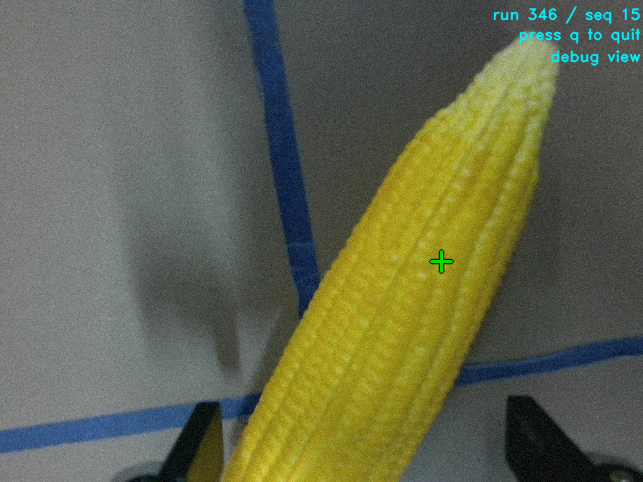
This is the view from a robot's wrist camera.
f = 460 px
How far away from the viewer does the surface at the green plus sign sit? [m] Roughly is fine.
~0.13 meters
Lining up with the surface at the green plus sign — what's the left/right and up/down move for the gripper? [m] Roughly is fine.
right: 0.02 meters, up: 0.06 meters
